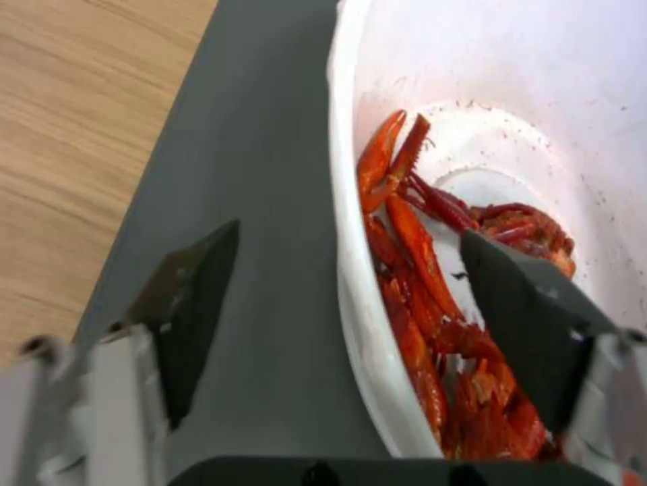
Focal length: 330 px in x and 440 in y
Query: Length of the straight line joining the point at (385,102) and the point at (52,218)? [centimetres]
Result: 18.2 centimetres
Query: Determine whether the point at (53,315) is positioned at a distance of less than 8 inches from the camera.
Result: Yes
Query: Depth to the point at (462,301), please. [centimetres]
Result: 18.4 centimetres
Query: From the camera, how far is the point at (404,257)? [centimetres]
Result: 16.7 centimetres
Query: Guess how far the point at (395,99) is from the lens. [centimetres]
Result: 18.9 centimetres
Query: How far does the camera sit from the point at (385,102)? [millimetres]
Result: 184 millimetres
